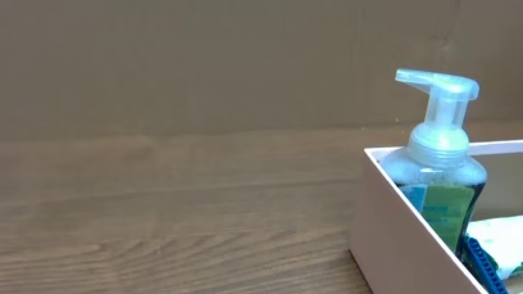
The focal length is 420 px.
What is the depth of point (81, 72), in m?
0.55
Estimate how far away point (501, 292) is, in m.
0.32
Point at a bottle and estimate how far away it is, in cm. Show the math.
Location: (440, 177)
Edge pixels: (392, 152), (483, 169)
Size in the image = √((483 - 392)² + (169 - 152)²) = 93 px
Actual size ≈ 6.9 cm
Distance = focal length · actual size / size in the image = 420 · 6.9 / 93 = 31.2 cm
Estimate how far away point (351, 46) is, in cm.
58.7
